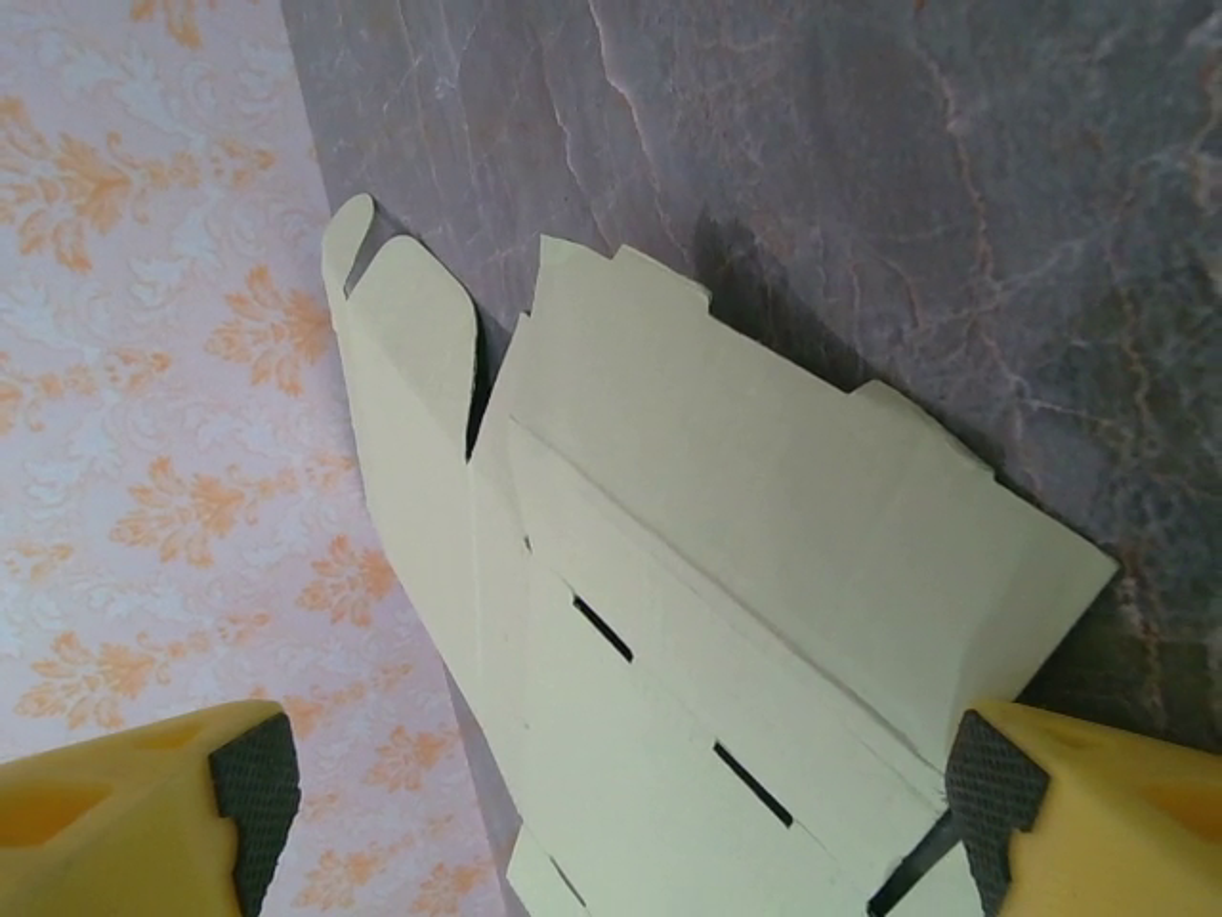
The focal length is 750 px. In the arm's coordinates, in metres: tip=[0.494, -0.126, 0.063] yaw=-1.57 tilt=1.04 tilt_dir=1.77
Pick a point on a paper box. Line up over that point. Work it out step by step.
Paper box: at (764, 533)
Spot straight below the gripper: (836, 617)
Offset right in the picture ≈ -0.016 m
Offset up in the picture ≈ 0.004 m
Picture right, in the arm's axes = (cos(yaw), sin(yaw)) = (cos(-1.57), sin(-1.57)) = (0.001, -1.000)
Picture up, in the arm's axes = (-sin(yaw), cos(yaw)) = (1.000, 0.001)
Move = offset right × picture right + offset up × picture up = -0.016 × (0.001, -1.000) + 0.004 × (1.000, 0.001) = (0.004, 0.016) m
New position = tip + move = (0.494, -0.126) + (0.004, 0.016) = (0.498, -0.110) m
Distance to move = √(0.004² + 0.016²) = 0.016 m
Lined up before the move (within 0.02 m)? 0.016 < 0.02, so yes
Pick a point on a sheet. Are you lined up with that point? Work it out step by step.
Sheet: at (621, 793)
Spot straight below the gripper: (836, 617)
Offset right in the picture ≈ -0.041 m
Offset up in the picture ≈ -0.099 m
Picture right, in the arm's axes = (cos(yaw), sin(yaw)) = (cos(-1.57), sin(-1.57)) = (0.001, -1.000)
Picture up, in the arm's axes = (-sin(yaw), cos(yaw)) = (1.000, 0.001)
Move = offset right × picture right + offset up × picture up = -0.041 × (0.001, -1.000) + (-0.099) × (1.000, 0.001) = (-0.099, 0.041) m
New position = tip + move = (0.494, -0.126) + (-0.099, 0.041) = (0.395, -0.085) m
Distance to move = √((-0.099)² + 0.041²) = 0.107 m
Lined up (within 0.02 m)? 0.107 ≥ 0.02, so no
